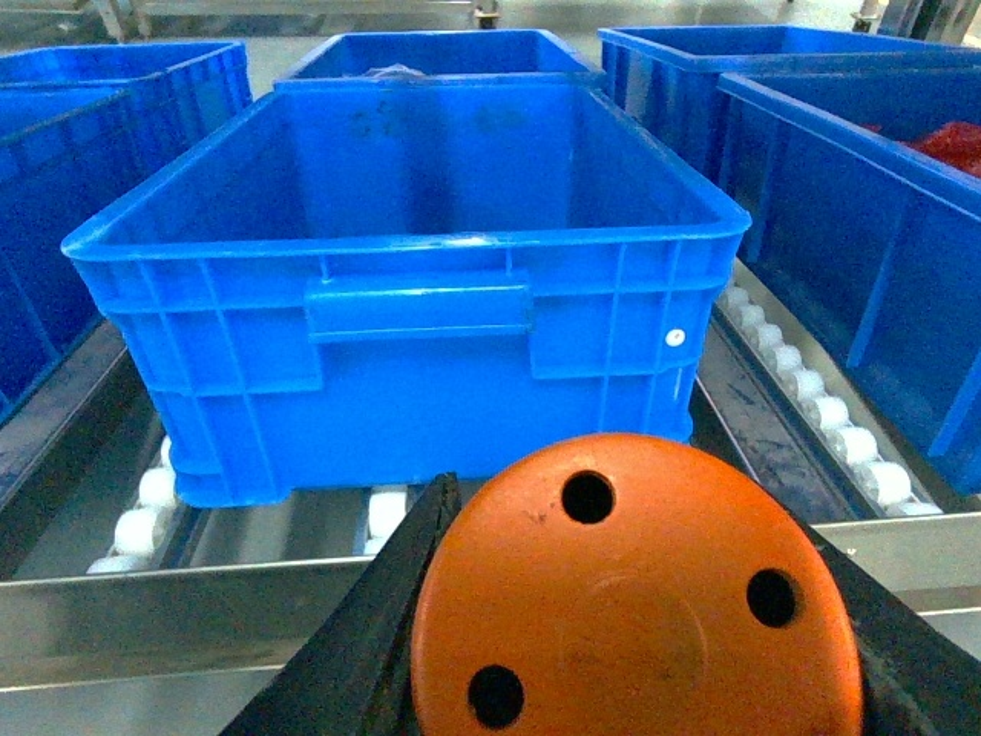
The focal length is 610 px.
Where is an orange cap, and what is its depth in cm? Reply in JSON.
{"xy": [621, 586], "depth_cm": 6.4}
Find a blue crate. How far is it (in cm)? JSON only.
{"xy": [662, 69], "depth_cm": 75.9}
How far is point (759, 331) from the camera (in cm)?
54.7
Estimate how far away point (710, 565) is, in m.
0.064
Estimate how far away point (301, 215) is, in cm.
64.1
